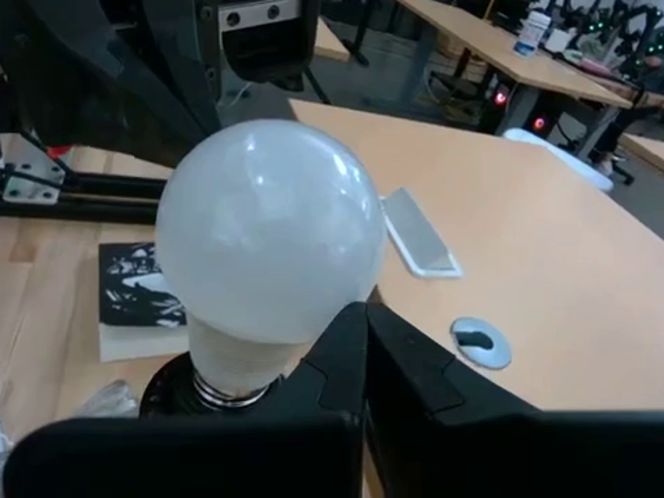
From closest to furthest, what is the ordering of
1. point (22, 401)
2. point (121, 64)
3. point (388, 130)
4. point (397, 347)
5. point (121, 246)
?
point (397, 347) → point (121, 64) → point (22, 401) → point (121, 246) → point (388, 130)

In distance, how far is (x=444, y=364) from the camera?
0.073 m

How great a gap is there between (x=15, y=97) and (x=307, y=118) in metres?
0.780

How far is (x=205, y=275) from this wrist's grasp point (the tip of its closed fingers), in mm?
44

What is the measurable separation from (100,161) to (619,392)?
0.710m

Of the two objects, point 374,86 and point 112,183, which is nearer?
point 112,183

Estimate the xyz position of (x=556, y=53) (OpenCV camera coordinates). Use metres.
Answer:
(1.351, -1.175, 2.676)

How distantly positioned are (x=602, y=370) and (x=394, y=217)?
1.091ft

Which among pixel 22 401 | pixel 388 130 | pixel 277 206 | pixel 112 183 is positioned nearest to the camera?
pixel 277 206

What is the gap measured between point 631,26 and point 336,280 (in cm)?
393.1

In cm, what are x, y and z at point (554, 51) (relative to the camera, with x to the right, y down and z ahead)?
(132.4, -117.4, 265.5)

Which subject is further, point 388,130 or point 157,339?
point 388,130

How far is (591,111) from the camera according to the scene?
2.971m

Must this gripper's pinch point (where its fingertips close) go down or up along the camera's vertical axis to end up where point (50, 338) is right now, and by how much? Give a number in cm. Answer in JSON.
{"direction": "down", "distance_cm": 5.8}

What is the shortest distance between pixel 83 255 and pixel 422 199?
52.3cm

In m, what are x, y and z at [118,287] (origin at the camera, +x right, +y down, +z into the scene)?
(-0.199, 0.035, 0.418)

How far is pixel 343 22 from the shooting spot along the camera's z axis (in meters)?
3.597

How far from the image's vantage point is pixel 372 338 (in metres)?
0.087

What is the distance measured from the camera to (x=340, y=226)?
115 mm

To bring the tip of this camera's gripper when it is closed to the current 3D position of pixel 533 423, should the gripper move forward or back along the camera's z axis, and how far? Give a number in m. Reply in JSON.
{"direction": "back", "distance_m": 0.071}

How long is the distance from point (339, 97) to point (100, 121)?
322.5cm

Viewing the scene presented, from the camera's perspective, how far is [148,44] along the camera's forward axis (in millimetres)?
151

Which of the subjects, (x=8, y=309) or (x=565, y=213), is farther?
(x=565, y=213)

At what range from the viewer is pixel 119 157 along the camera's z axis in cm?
62.0

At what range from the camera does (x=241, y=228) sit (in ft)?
0.362

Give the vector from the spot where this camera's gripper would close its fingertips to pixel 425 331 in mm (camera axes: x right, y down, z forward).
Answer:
(96, 76, 405)

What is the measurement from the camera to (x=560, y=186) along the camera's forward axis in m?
1.019
